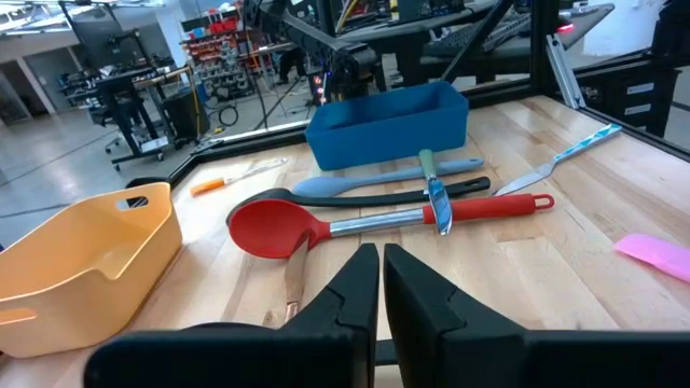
Is the orange tub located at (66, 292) beyond where the jaws end up after a 30 centimetres advance along their pointing direction? Write 1 for yes and 0 for no. Answer: 0
Could you work out how far sideways the hand has to go to line up with the orange tub? Answer: Left 24.9 centimetres
Left or right of the gripper: the red spoon? Answer: Left
Tool tip moves 12 centimetres along its heading. Still short of the red spoon afterwards? Write 1 for yes and 0 for no. Answer: 1
How far up or down in the gripper frame must the TCP shift to be aligned with the orange tub? Answer: Down 12.0 centimetres
